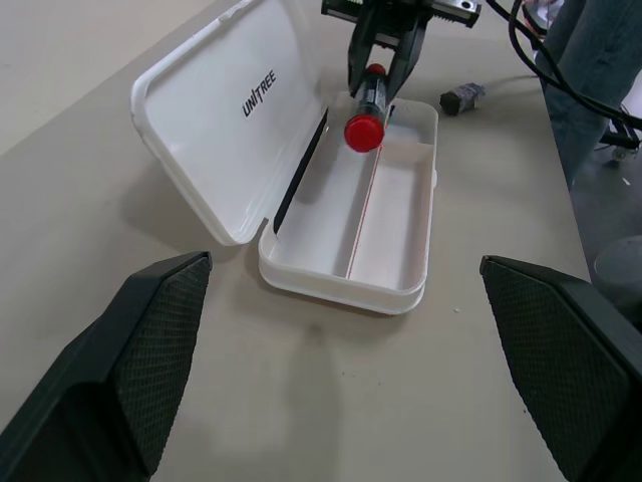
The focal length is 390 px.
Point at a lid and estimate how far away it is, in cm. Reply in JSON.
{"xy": [228, 109], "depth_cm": 20.2}
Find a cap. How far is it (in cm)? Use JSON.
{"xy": [364, 130], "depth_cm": 21.7}
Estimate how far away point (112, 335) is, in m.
0.063
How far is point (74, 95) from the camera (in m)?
0.372
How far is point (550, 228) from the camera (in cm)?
25.2
